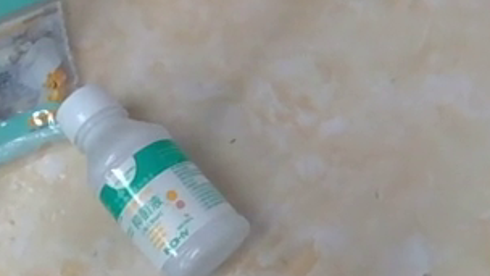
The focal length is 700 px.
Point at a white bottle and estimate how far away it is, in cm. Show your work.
Location: (170, 209)
Edges: (110, 212), (178, 150)
Size in the image = √((178 - 110)² + (212 - 150)²) = 92 px
Real size ≈ 4.0 cm
Distance = focal length × real size / size in the image = 700 × 4.0 / 92 = 30.4 cm
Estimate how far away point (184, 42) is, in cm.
35.1
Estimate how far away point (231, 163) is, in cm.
33.8
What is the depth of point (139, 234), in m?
0.302
